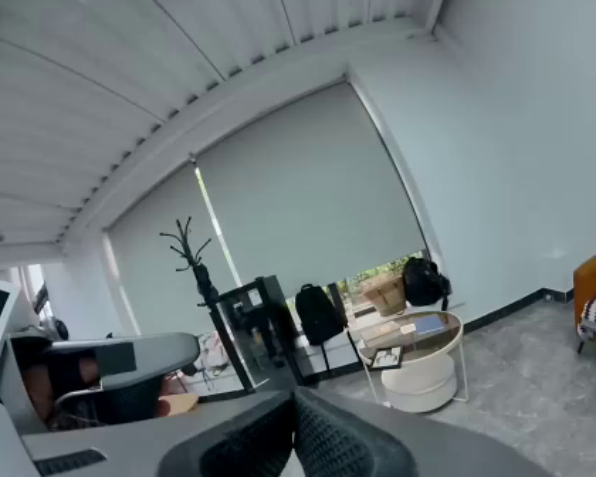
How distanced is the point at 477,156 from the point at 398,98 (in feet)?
2.805

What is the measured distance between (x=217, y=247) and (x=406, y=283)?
6.112ft

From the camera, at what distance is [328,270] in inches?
78.22

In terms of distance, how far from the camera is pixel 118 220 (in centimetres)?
254.6

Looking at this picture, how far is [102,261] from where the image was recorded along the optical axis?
2390mm

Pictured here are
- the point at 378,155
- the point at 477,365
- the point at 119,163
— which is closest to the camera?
the point at 477,365

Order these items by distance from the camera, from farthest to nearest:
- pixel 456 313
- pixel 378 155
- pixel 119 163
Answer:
pixel 119 163 → pixel 378 155 → pixel 456 313

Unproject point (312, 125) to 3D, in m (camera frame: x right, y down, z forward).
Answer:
(0.150, -1.139, 2.111)

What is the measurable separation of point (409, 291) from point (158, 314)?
2846 mm

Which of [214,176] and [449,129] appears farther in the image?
[214,176]

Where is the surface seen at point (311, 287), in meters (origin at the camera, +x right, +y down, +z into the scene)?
(0.124, 0.441, 1.905)

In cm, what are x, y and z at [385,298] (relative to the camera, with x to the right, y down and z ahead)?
(74.1, 48.8, 168.7)

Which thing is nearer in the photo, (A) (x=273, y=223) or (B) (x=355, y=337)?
(B) (x=355, y=337)

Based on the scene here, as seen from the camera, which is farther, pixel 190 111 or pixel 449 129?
pixel 190 111

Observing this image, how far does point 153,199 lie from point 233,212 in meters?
1.175

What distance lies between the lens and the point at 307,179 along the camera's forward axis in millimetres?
2083

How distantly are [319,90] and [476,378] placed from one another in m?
2.841

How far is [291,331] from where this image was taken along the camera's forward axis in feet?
5.209

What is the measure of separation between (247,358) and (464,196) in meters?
2.159

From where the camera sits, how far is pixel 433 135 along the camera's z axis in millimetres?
1667

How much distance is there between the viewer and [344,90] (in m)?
2.091

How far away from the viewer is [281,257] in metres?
2.077

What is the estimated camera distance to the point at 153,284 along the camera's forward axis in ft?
7.700
